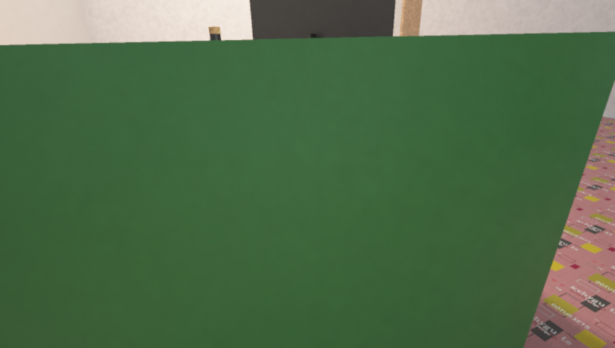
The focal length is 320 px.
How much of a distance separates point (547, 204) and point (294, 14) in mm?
855

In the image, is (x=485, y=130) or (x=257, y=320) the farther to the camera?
(x=485, y=130)

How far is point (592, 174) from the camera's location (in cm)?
217.2

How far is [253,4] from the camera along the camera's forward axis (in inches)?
43.41

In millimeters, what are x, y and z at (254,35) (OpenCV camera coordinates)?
(-191, -504, 1144)

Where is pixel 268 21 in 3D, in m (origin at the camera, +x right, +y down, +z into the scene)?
(-0.133, -0.522, 1.078)

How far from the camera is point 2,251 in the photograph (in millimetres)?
290

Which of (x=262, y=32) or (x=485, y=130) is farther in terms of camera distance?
(x=262, y=32)

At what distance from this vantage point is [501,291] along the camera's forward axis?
27.89 inches

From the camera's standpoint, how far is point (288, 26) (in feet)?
3.37

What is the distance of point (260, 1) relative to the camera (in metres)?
1.07

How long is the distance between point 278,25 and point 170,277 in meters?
0.93

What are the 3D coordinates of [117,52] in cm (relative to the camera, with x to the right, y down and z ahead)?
(-16.4, -10.5, 27.3)

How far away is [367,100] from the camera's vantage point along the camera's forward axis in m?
0.39

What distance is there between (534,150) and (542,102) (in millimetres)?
89

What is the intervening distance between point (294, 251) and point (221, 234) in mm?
106

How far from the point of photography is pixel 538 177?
609mm

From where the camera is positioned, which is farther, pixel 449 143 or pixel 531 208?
pixel 531 208

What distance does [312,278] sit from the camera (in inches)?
18.09

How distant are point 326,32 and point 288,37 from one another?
163mm

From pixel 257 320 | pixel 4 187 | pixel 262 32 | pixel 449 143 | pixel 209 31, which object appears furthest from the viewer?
pixel 262 32

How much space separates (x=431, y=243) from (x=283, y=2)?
868 millimetres

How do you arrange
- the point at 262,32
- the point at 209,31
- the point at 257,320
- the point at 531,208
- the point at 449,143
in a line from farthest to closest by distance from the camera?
the point at 262,32 > the point at 209,31 > the point at 531,208 > the point at 449,143 > the point at 257,320
